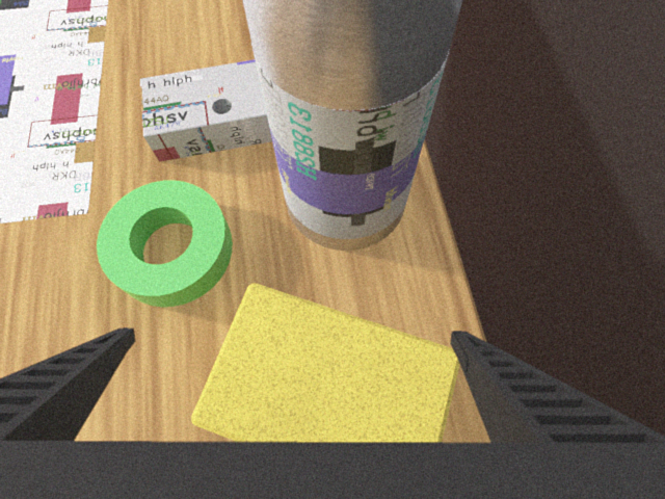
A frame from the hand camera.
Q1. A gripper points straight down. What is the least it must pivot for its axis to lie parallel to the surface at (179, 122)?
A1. 90°

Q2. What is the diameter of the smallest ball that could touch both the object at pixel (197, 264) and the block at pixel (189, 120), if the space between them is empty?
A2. 3 cm

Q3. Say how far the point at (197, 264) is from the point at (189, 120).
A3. 8 cm

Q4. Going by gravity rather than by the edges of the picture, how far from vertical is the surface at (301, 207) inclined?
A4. 0°

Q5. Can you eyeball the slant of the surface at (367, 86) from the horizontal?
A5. 90°

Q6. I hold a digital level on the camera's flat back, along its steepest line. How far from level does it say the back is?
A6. 23°

